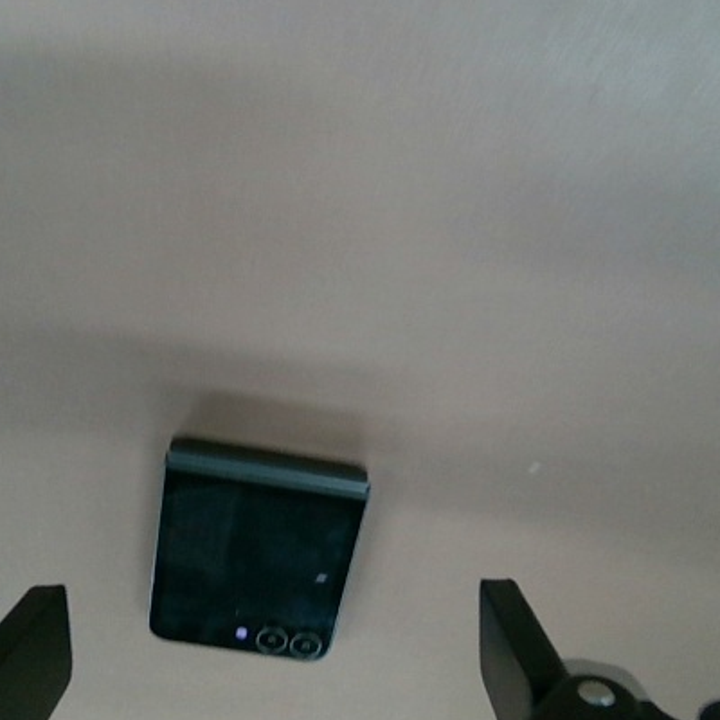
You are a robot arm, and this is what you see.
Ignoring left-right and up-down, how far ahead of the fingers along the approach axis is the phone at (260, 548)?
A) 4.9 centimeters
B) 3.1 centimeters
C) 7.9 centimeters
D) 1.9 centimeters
C)

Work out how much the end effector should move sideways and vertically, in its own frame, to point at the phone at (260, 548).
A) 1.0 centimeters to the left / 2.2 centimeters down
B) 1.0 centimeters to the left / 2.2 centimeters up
A)

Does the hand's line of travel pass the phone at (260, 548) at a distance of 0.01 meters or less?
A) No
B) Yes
A)

